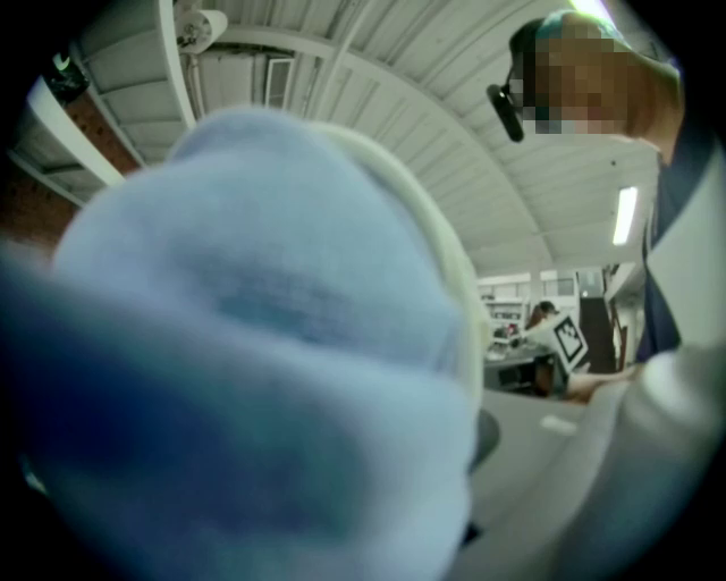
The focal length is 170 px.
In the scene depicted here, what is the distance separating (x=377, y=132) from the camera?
1326mm

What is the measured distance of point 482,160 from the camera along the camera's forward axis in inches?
48.28

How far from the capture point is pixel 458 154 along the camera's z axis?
1332 millimetres

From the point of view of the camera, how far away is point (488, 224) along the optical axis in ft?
7.55

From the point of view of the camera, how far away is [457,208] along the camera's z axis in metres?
2.19

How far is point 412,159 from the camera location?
159.0 cm

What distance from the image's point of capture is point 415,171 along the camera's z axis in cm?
176.0

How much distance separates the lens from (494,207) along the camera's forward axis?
189.5 cm
